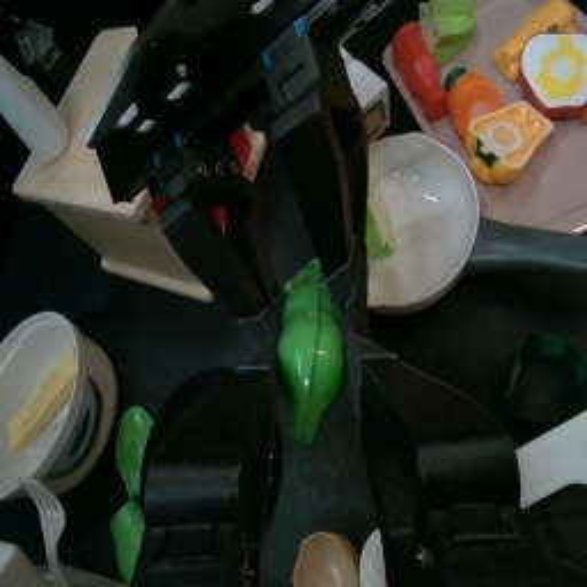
point 468,473 depth (from camera) = 0.07 m.
range to point 443,517 = 0.07 m.
point 175,544 depth (from camera) = 0.07 m.
point 202,528 distance from lens = 0.07 m.
